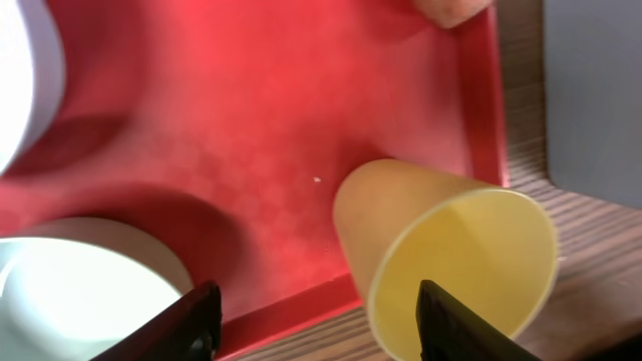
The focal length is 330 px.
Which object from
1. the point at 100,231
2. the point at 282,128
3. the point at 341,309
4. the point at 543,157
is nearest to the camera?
the point at 100,231

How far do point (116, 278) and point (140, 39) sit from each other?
115 millimetres

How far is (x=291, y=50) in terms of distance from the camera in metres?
0.154

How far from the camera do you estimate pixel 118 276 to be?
0.530 ft

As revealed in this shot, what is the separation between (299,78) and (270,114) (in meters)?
0.023

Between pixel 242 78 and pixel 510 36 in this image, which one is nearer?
pixel 242 78

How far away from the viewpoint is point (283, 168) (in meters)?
0.171

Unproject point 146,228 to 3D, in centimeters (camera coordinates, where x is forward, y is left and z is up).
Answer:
(16.4, 8.8, -2.4)

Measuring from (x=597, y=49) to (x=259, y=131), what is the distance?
17.6 centimetres

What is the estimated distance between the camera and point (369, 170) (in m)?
0.162

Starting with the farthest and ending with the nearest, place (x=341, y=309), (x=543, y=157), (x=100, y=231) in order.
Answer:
1. (x=543, y=157)
2. (x=341, y=309)
3. (x=100, y=231)

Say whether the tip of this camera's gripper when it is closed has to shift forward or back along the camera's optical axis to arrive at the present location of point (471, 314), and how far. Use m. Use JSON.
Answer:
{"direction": "back", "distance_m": 0.024}

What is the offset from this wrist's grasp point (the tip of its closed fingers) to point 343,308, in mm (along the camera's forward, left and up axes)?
(90, -13, -39)

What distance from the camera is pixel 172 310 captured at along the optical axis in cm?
7.3

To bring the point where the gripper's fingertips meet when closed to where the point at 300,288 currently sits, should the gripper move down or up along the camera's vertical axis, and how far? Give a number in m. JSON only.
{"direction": "down", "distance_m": 0.031}

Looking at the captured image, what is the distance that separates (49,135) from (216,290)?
0.378ft

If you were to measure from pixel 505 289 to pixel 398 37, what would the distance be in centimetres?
12.7

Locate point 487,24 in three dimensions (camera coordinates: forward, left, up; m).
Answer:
(0.157, -0.081, 0.077)

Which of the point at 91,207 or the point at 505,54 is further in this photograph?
the point at 505,54

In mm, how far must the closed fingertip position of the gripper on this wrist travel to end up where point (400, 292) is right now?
67

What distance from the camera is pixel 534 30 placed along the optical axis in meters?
0.183

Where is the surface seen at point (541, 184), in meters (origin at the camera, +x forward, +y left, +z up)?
(0.219, -0.149, -0.002)

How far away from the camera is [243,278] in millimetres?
185

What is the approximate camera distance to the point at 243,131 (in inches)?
6.33

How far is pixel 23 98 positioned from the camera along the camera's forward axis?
0.318 ft

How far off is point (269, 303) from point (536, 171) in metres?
0.192

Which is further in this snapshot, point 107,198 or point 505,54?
point 505,54
